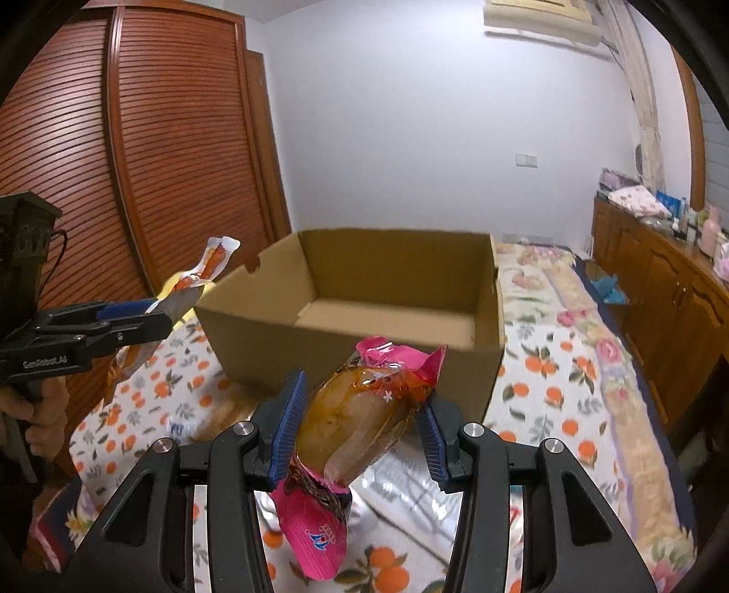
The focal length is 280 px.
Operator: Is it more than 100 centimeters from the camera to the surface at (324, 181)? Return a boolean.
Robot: True
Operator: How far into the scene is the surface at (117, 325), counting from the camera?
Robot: 12.7 centimeters
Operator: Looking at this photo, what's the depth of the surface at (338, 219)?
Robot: 225.6 centimeters
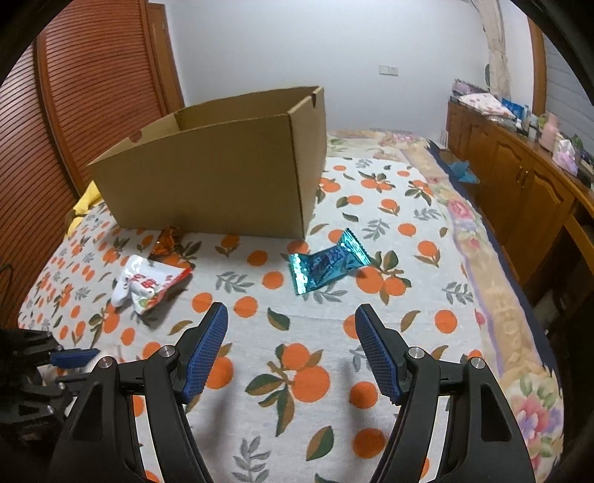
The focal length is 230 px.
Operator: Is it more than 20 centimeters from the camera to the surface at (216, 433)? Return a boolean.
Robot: False
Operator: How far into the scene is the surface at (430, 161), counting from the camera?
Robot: 92.9 centimeters
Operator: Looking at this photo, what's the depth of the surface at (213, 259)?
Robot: 22.5 centimeters
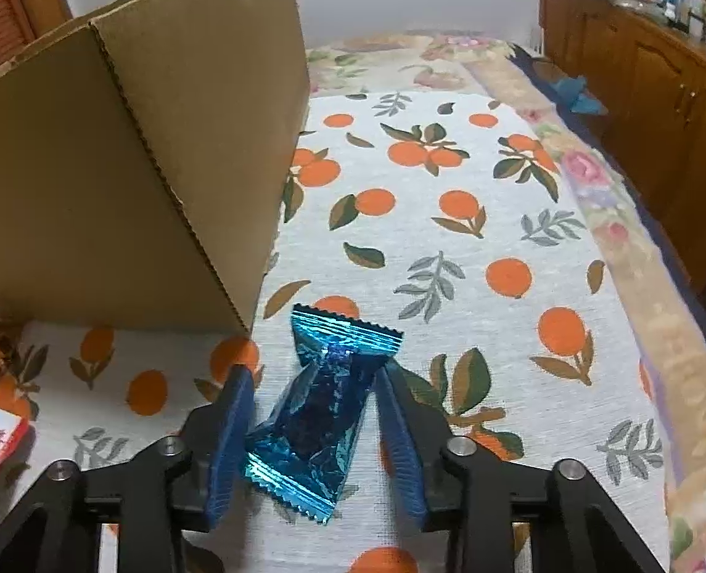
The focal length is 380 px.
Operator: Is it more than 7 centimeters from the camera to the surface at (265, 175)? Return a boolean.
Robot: True
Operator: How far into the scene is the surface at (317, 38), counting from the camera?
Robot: 167.0 centimeters
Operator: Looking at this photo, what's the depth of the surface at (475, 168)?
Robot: 19.9 centimeters
